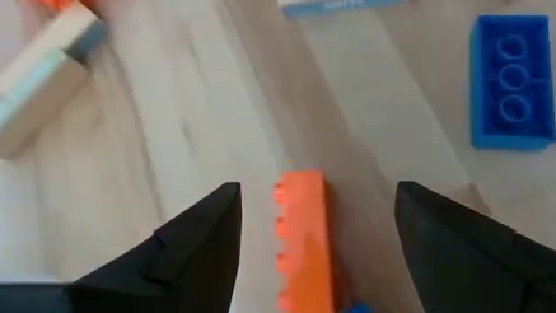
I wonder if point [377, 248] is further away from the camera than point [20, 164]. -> nope
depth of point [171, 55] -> The depth is 9.7in.
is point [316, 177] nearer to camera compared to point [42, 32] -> yep
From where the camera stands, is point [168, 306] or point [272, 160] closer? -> It looks like point [168, 306] is nearer.
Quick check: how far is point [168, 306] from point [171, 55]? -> Looks like 8.3in.
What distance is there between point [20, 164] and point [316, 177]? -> Estimated: 7.1in.
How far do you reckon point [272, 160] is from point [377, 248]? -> The distance is about 2.7in.
